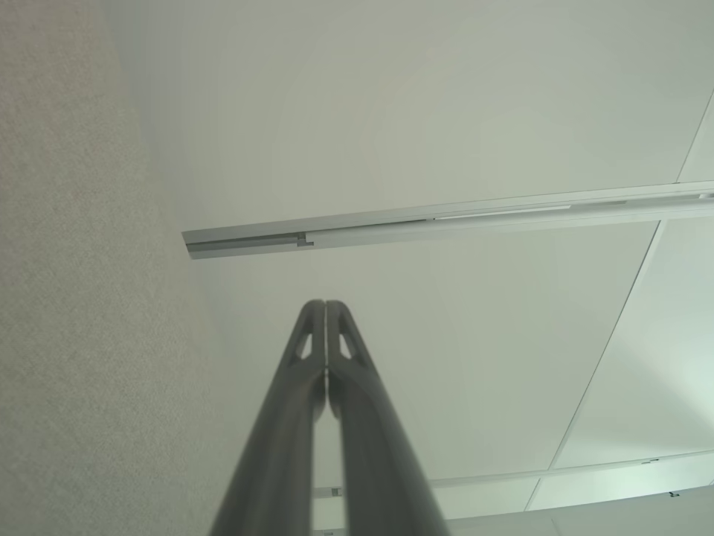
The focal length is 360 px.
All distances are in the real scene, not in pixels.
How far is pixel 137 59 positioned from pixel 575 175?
796 millimetres

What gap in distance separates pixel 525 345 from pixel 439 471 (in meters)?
0.600

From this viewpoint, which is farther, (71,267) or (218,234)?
(218,234)

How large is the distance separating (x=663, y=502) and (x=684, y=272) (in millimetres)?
1272

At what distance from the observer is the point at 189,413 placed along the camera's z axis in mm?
337

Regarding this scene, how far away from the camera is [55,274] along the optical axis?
18.8 cm

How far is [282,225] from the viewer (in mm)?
722

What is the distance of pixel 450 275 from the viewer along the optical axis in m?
0.834

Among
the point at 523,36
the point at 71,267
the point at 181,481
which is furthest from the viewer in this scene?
the point at 523,36

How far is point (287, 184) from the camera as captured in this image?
2.233 feet

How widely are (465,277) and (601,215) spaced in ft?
0.963

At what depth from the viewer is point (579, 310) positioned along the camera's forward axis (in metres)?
0.933

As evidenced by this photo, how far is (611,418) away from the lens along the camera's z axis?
1.193 metres

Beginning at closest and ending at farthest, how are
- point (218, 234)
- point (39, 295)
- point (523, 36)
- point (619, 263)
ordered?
point (39, 295) → point (523, 36) → point (218, 234) → point (619, 263)

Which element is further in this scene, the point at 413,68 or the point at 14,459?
the point at 413,68

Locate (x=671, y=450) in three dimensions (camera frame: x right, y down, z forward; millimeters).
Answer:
(1168, 677, 1349)

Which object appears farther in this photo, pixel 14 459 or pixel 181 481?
pixel 181 481

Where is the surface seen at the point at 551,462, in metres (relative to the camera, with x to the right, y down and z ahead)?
(0.695, 0.696, 1.302)

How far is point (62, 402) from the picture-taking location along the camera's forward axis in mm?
180

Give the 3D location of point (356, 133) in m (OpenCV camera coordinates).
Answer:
(-0.001, -0.235, 0.650)

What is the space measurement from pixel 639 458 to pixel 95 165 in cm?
183.0

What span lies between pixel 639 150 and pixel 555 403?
74.8cm

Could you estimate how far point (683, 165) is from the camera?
0.746 meters
